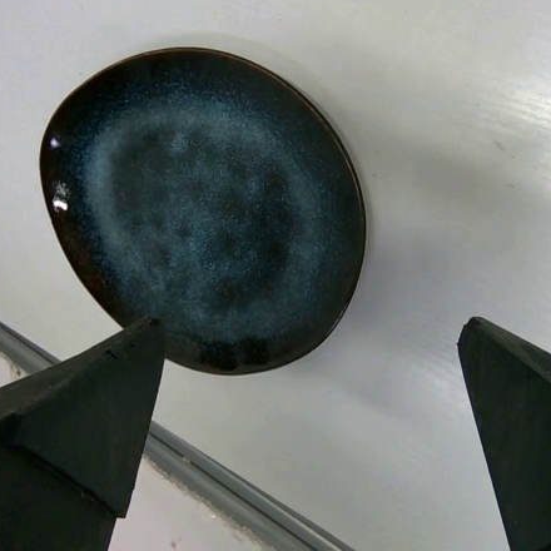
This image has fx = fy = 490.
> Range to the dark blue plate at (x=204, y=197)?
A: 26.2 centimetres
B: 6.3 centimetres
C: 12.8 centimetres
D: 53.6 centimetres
A
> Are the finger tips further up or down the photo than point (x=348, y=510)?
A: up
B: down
A
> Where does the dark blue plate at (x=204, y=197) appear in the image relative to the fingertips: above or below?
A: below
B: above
B
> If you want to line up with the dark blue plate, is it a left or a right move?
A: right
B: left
B
